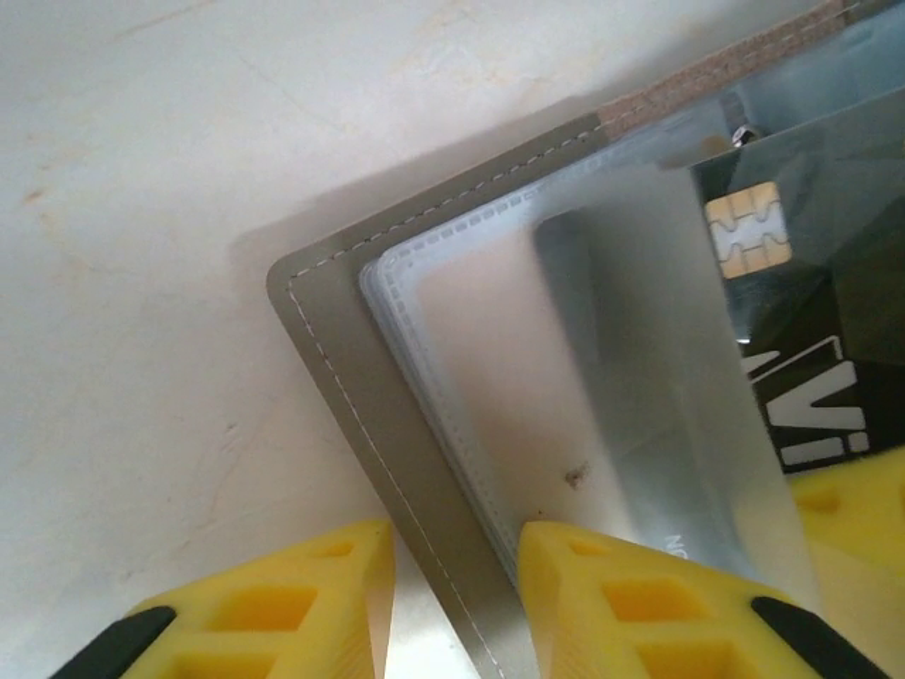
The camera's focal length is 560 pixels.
The estimated depth of the card holder at (333,354) from the camera is three inches.
